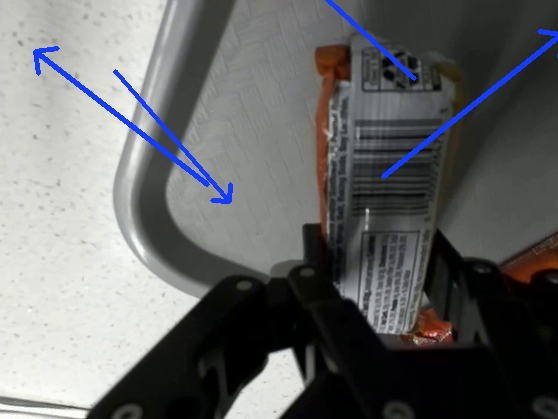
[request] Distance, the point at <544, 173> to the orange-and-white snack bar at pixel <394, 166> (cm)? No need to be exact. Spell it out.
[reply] Twelve centimetres
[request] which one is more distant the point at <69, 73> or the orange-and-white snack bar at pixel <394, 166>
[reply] The point at <69, 73>
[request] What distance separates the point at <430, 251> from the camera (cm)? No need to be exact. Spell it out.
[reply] Fifteen centimetres
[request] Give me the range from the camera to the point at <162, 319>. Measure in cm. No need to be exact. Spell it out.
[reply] Twenty-seven centimetres
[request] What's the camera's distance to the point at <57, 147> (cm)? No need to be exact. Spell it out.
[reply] Twenty centimetres
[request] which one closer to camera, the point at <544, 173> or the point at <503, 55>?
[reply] The point at <503, 55>
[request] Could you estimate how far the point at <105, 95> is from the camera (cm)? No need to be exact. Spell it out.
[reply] Nineteen centimetres
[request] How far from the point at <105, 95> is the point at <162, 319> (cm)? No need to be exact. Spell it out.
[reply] Fourteen centimetres
